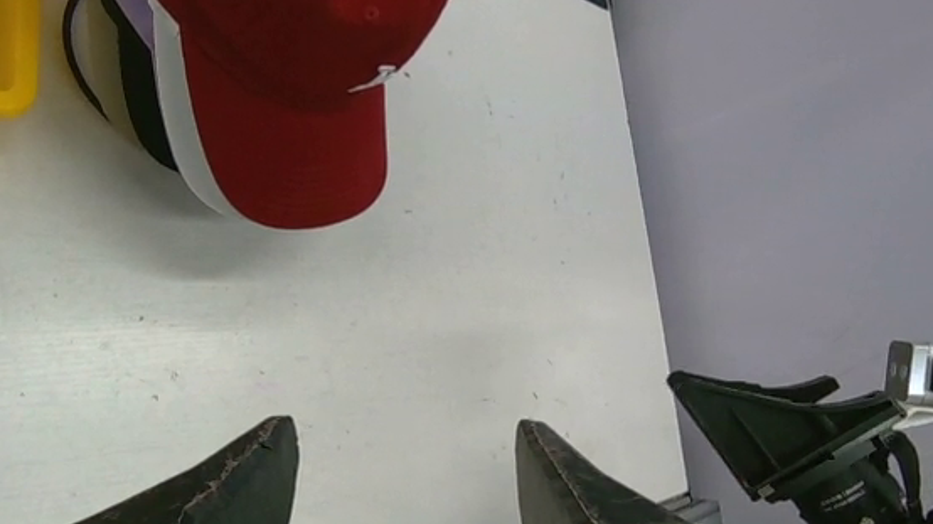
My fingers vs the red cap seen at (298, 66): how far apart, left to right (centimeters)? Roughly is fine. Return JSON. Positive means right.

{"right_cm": -6}

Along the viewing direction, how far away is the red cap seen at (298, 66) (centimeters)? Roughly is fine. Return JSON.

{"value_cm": 35}

